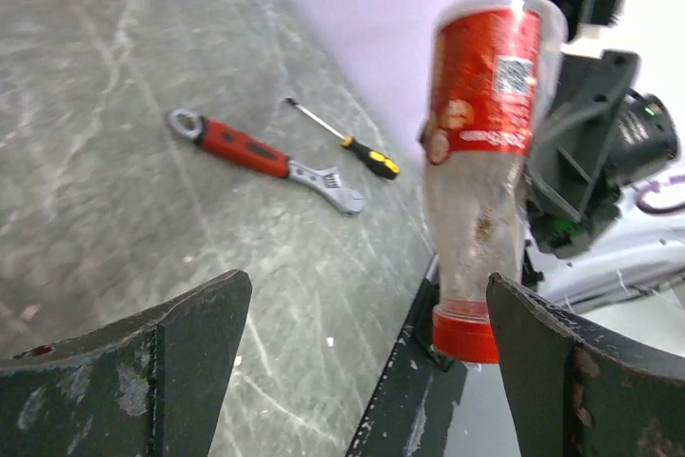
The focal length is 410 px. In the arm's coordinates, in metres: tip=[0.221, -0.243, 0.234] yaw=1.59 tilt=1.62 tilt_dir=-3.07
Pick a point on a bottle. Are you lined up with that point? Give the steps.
Bottle: pixel (500, 37)
Spot straight below the gripper: (132, 421)
Gap right in the image ≈ -0.004 m
Gap up in the image ≈ 0.076 m
Image right, in the arm's axes = (cos(yaw), sin(yaw)) = (cos(1.59), sin(1.59)) = (-0.019, 1.000)
Image up, in the arm's axes = (-sin(yaw), cos(yaw)) = (-1.000, -0.019)
Move = gap right × image right + gap up × image up = -0.004 × (-0.019, 1.000) + 0.076 × (-1.000, -0.019) = (-0.076, -0.005) m
New position = tip + move = (0.221, -0.243) + (-0.076, -0.005) = (0.145, -0.248) m
Distance to move = √((-0.076)² + (-0.005)²) = 0.076 m
Lined up (within 0.02 m)? 0.076 ≥ 0.02, so no
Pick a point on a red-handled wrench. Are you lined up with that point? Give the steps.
Red-handled wrench: pixel (228, 143)
Spot straight below the gripper: (132, 421)
Gap right in the image ≈ -0.022 m, after correcting for the viewing angle (in raw pixels, the point is right of the landing spot)
Gap up in the image ≈ 0.262 m
Image right, in the arm's axes = (cos(yaw), sin(yaw)) = (cos(1.59), sin(1.59)) = (-0.019, 1.000)
Image up, in the arm's axes = (-sin(yaw), cos(yaw)) = (-1.000, -0.019)
Move = gap right × image right + gap up × image up = -0.022 × (-0.019, 1.000) + 0.262 × (-1.000, -0.019) = (-0.262, -0.027) m
New position = tip + move = (0.221, -0.243) + (-0.262, -0.027) = (-0.041, -0.270) m
Distance to move = √((-0.262)² + (-0.027)²) = 0.263 m
Lined up (within 0.02 m)? 0.263 ≥ 0.02, so no
